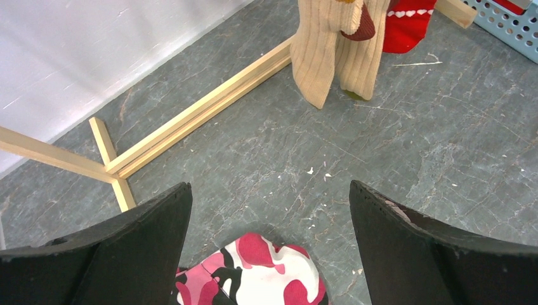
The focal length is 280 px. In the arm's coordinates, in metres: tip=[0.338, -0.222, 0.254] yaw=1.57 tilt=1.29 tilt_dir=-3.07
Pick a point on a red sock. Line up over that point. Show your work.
Red sock: pixel (410, 14)
Spot straight below the gripper: (314, 235)
Error right in the picture ≈ 0.130 m
Error up in the picture ≈ 0.208 m
Picture right, in the arm's axes = (cos(yaw), sin(yaw)) = (cos(1.57), sin(1.57)) = (0.001, 1.000)
Picture up, in the arm's axes = (-sin(yaw), cos(yaw)) = (-1.000, 0.001)
Move = error right × picture right + error up × picture up = 0.130 × (0.001, 1.000) + 0.208 × (-1.000, 0.001) = (-0.208, 0.130) m
New position = tip + move = (0.338, -0.222) + (-0.208, 0.130) = (0.130, -0.092) m
Distance to move = √((-0.208)² + 0.130²) = 0.245 m
Lined up to begin with (within 0.02 m)? 0.245 ≥ 0.02, so no
